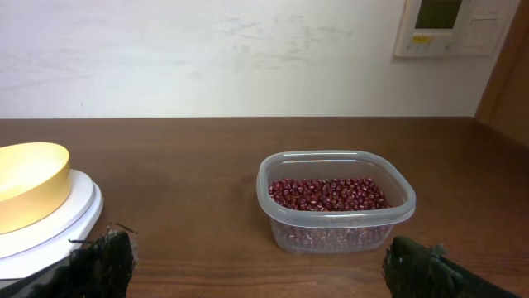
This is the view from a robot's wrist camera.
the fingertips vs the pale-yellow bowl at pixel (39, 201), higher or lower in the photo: lower
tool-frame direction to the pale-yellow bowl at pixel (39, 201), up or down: down
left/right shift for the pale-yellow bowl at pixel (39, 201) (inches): 9 to the left
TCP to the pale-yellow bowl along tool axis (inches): 6
